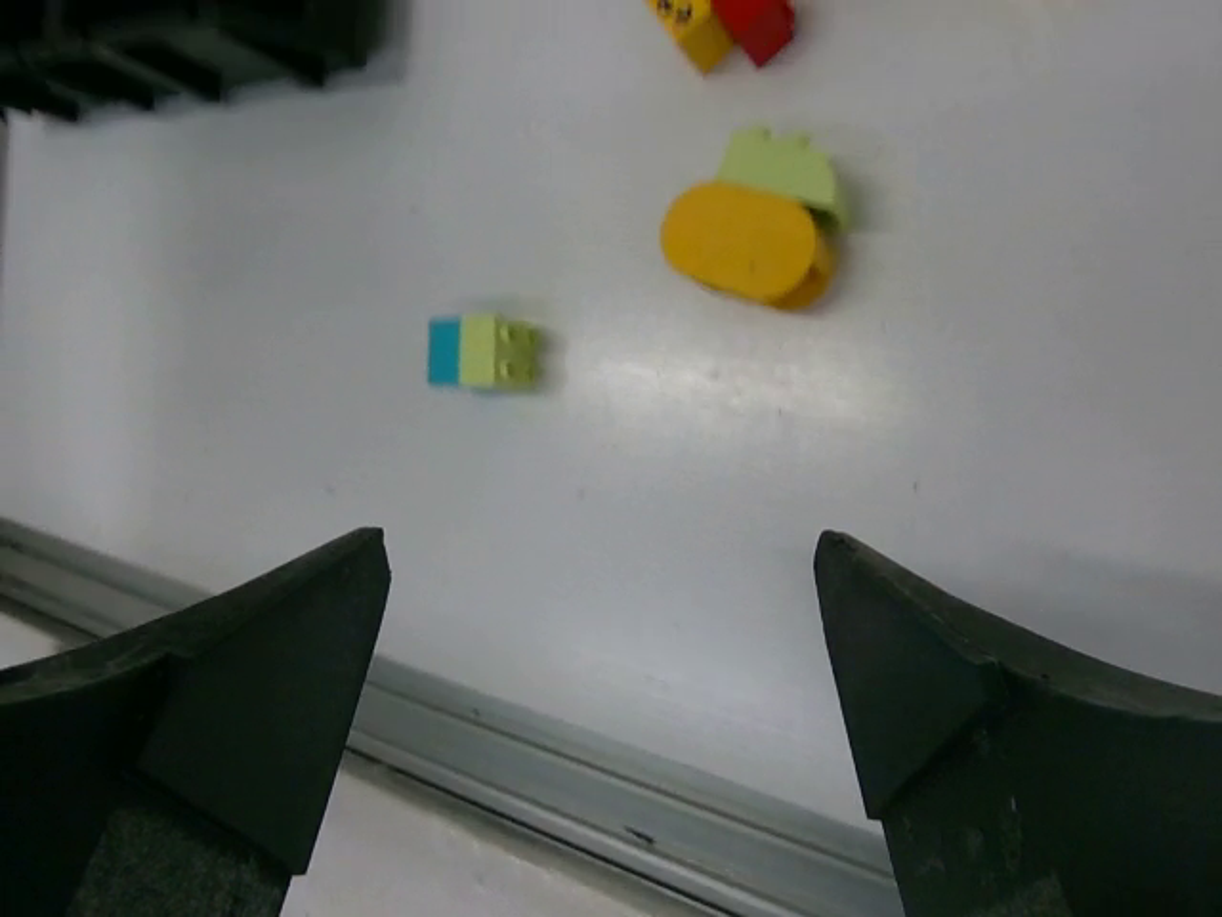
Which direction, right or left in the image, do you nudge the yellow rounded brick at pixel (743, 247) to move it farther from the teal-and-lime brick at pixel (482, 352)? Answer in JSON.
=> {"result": "right"}
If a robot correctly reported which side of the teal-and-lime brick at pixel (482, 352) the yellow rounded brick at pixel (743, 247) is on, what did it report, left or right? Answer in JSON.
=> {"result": "right"}
